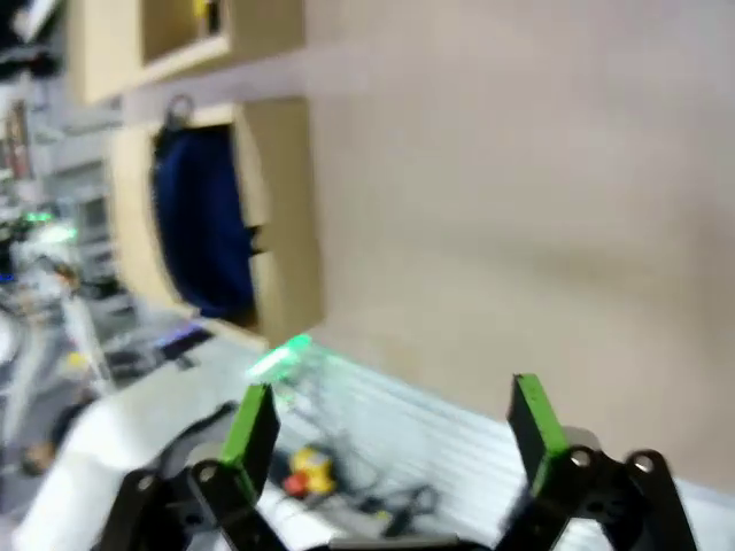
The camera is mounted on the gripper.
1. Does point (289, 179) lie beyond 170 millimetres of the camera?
yes
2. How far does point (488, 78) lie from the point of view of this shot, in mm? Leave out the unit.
266
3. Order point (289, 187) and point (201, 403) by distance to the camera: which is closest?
point (289, 187)
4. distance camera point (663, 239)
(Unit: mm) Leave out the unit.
231
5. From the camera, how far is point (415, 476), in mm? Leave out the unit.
694
